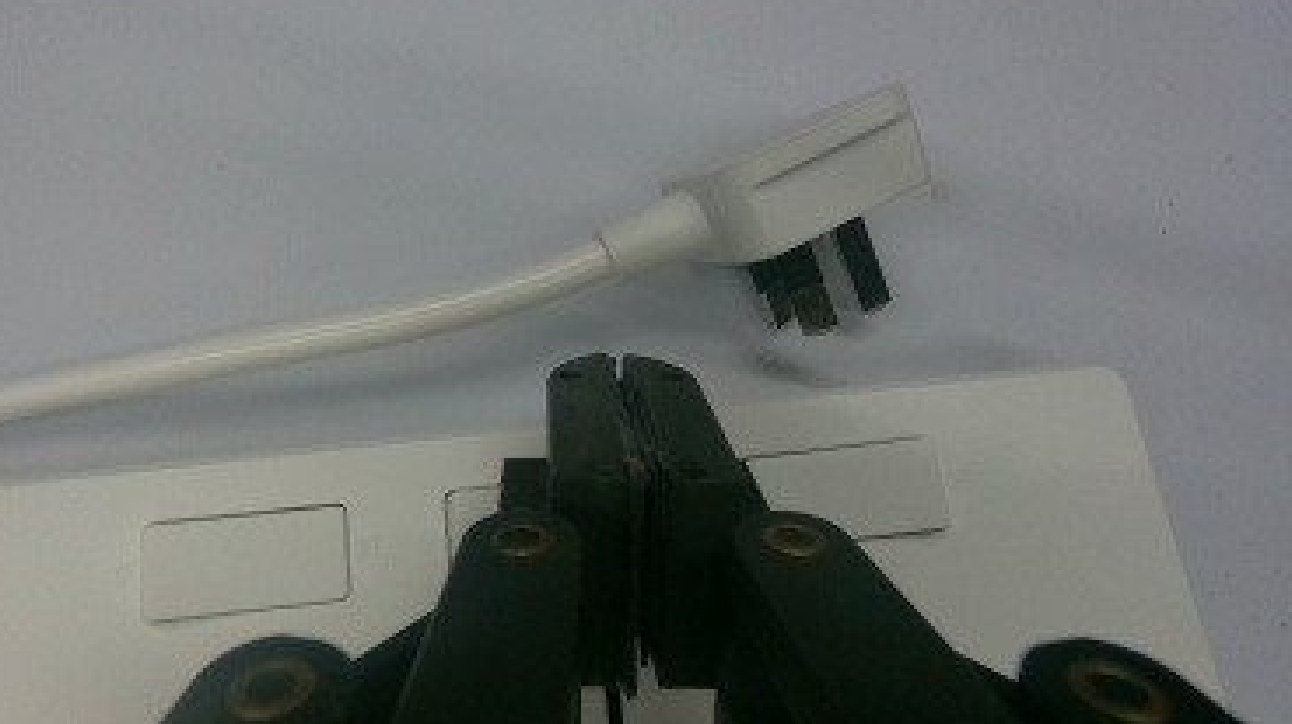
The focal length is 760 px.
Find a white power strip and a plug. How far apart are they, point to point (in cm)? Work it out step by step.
White power strip: pixel (124, 571), depth ≈ 10.9 cm
Plug: pixel (789, 194), depth ≈ 11.4 cm
Difference across the image ≈ 11.2 cm
Depth difference = 11.4 − 10.9 = 0.5 cm
Distance = √(difference across the image² + depth difference²) = √(11.2² + 0.5²) = 11.2 cm
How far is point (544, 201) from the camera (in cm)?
15.1
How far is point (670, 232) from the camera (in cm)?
12.4
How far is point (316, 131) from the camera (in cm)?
15.5
